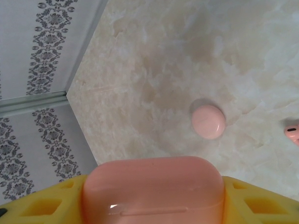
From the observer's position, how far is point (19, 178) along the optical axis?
21.58 inches

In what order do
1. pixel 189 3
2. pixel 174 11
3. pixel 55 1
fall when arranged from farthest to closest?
pixel 55 1
pixel 174 11
pixel 189 3

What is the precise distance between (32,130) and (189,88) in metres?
0.55

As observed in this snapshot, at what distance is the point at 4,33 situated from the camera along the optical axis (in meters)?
0.39

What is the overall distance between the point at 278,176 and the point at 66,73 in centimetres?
59.5

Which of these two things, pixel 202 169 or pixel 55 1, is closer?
pixel 202 169

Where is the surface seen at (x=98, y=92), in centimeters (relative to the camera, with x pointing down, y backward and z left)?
(-5.1, -49.6, 12.9)

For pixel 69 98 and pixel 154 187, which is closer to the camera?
pixel 154 187

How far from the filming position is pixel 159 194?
72 millimetres

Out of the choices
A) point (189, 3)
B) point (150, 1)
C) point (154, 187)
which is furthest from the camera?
point (150, 1)

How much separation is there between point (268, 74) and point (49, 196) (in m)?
0.23

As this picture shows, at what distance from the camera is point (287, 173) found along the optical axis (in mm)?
223

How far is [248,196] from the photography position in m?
0.07

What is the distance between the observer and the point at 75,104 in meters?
0.62

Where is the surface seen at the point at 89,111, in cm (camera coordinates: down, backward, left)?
(-0.2, -56.0, 17.3)

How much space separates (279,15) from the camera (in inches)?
7.66

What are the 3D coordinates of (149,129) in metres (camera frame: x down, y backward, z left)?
(0.035, -0.384, -0.001)

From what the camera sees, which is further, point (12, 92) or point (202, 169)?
point (12, 92)

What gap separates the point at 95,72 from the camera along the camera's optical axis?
48.4 centimetres

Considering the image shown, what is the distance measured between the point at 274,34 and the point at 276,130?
106 mm

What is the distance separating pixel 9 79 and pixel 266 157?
23.80 inches

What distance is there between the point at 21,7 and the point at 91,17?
0.452 ft

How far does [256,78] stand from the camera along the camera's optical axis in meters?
0.22
